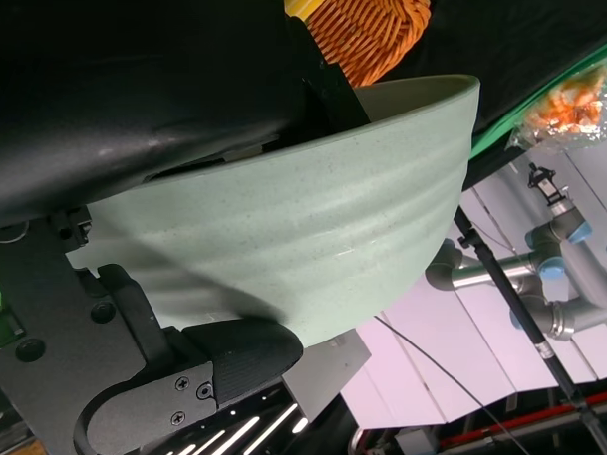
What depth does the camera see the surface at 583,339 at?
about 5.0 feet
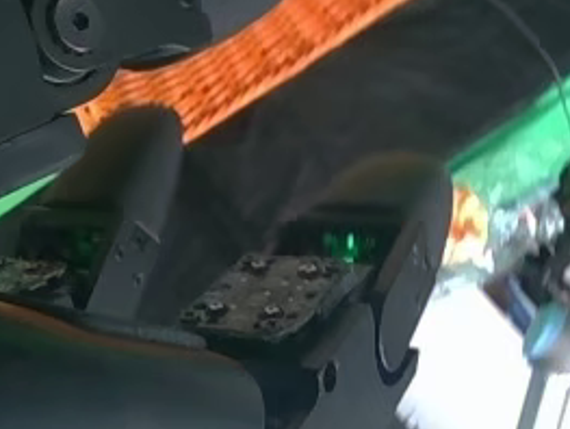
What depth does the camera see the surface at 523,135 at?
about 3.6 feet
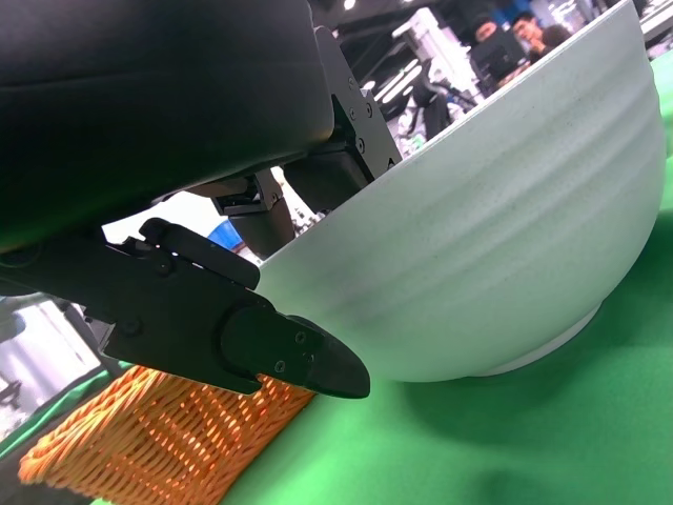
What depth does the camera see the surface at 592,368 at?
about 0.5 feet
